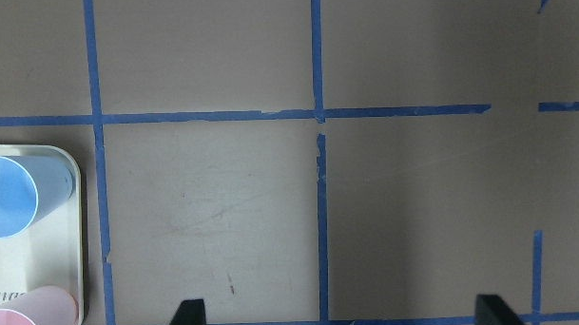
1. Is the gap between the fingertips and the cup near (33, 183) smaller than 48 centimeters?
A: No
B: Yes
B
